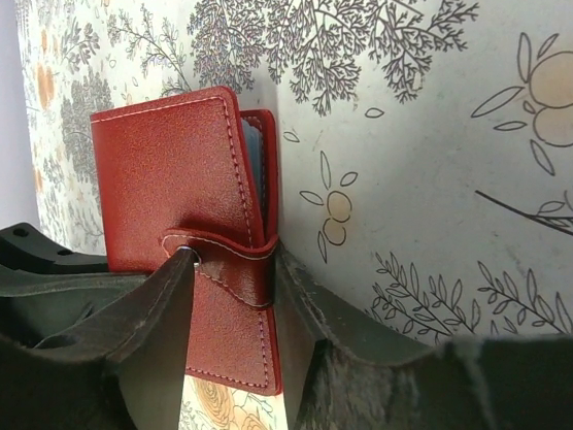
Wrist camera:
<question>How far ahead along the tool axis is the card holder at <183, 150> from the TCP, in mm? A rough figure will do.</question>
<answer>~26 mm.</answer>
<question>How far do I shift left or right to line up with the card holder at <183, 150>, in mm? A rough figure will do.</question>
<answer>16 mm to the left.</answer>
